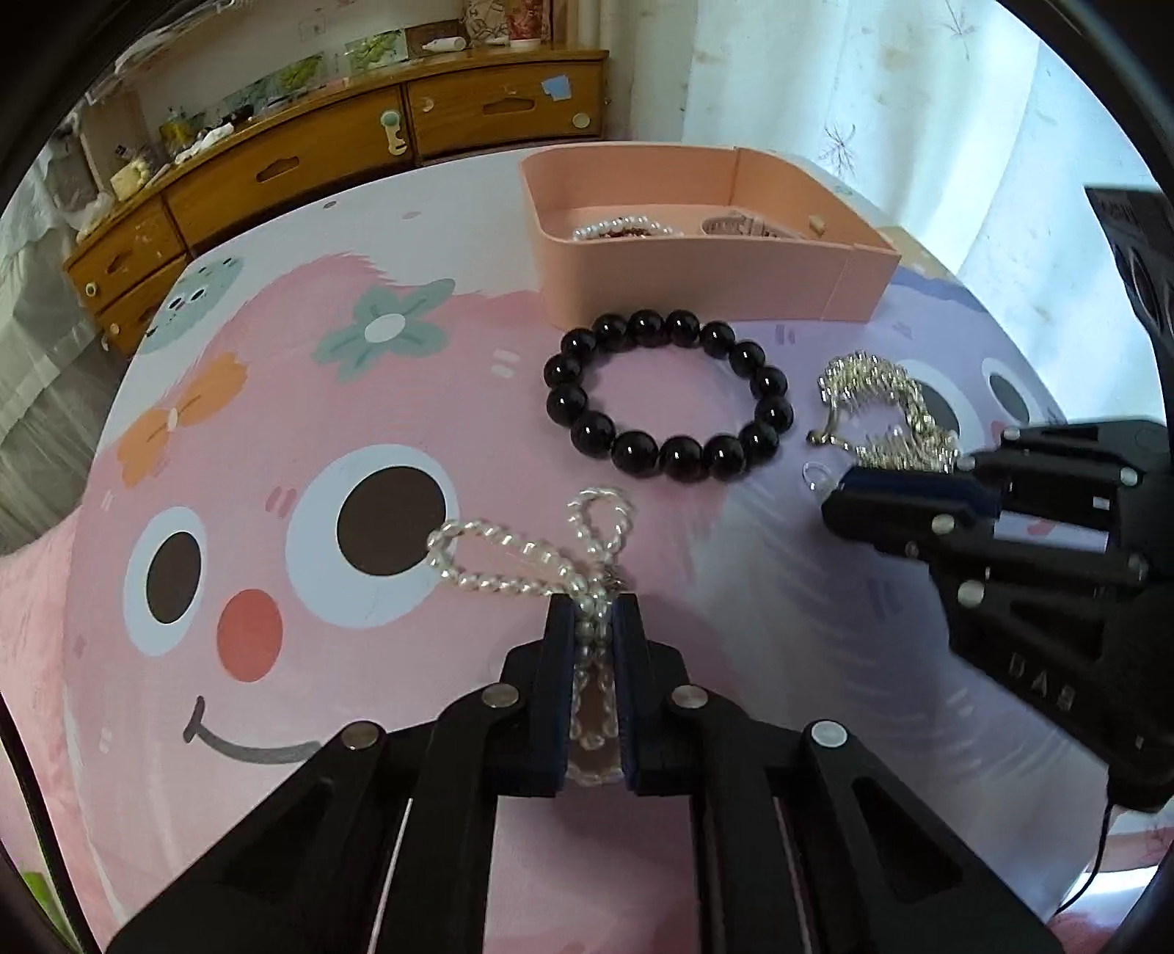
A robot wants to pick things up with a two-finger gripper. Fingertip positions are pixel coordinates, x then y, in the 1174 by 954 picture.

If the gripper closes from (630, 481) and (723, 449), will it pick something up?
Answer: No

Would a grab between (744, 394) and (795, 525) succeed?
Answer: No

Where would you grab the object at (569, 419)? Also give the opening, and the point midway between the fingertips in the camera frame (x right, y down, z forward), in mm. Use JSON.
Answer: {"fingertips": [[674, 422], [682, 513]], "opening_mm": 37, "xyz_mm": [32, -11, 152]}

